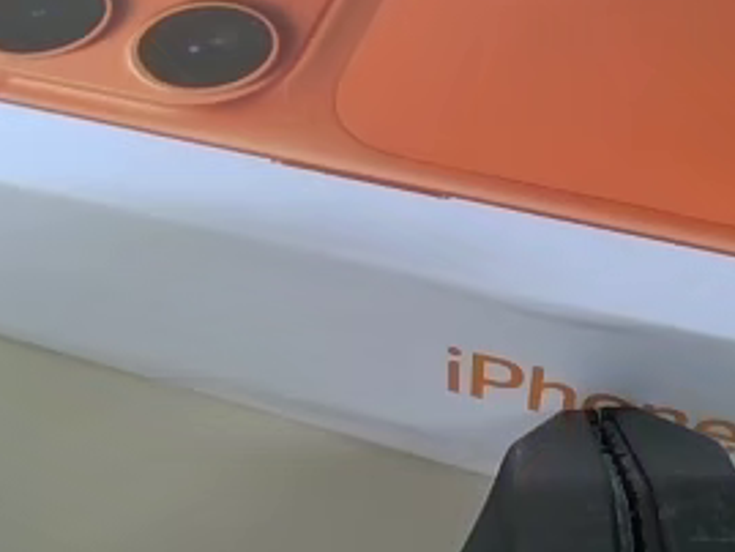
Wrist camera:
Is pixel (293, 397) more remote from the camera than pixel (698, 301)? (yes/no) yes
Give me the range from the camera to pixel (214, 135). Approximately 10.6 cm.
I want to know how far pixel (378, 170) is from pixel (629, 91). They're about 2.6 cm apart.
